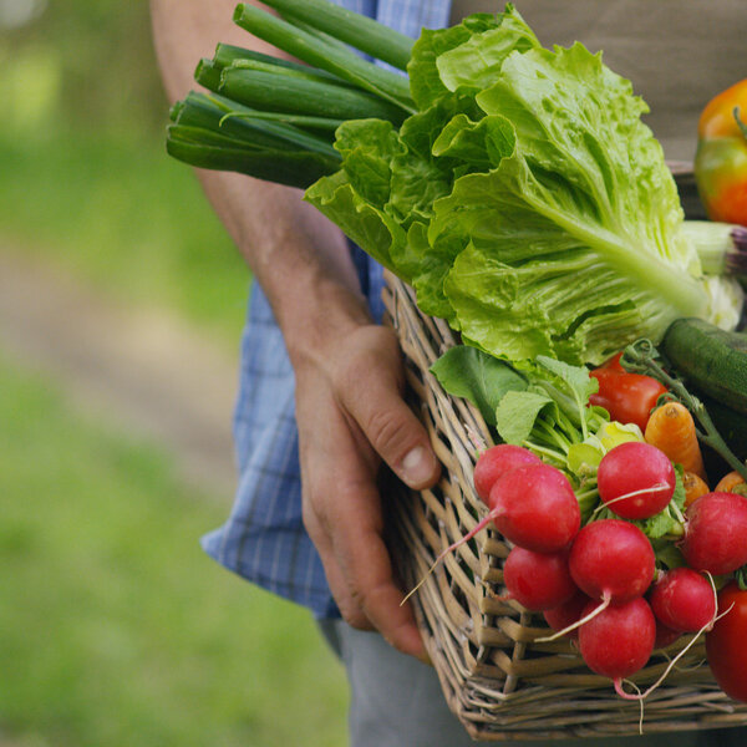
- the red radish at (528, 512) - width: 4.2 cm.
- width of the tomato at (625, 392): 3.8 cm.
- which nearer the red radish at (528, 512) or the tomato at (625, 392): The red radish.
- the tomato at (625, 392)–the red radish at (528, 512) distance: 15.4 cm.
